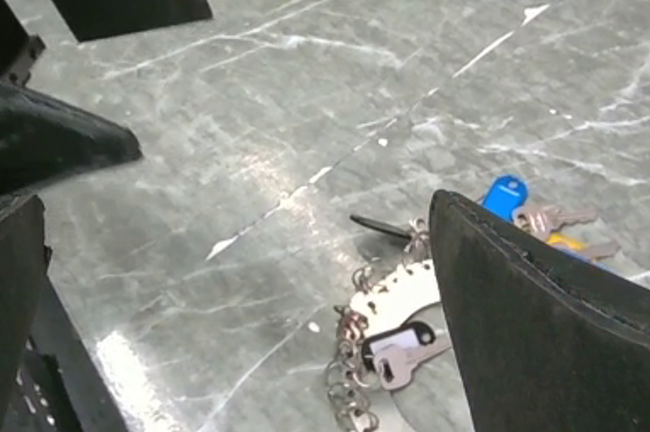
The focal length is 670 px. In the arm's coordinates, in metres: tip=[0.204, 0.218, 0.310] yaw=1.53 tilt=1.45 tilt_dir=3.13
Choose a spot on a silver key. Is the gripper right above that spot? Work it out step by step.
Silver key: pixel (542, 221)
Spot straight below the gripper: (359, 420)
Offset right in the image ~ 0.126 m
Offset up in the image ~ 0.116 m
Image right, in the arm's axes = (cos(yaw), sin(yaw)) = (cos(1.53), sin(1.53)) = (0.041, 0.999)
Image up, in the arm's axes = (-sin(yaw), cos(yaw)) = (-0.999, 0.041)
Move = offset right * image right + offset up * image up = 0.126 * (0.041, 0.999) + 0.116 * (-0.999, 0.041) = (-0.111, 0.131) m
Goal = tip + move = (0.204, 0.218) + (-0.111, 0.131) = (0.093, 0.349) m
Length of the move = sqrt((-0.111)**2 + 0.131**2) = 0.172 m
Lined up (within 0.02 m)? 0.172 >= 0.02, so no
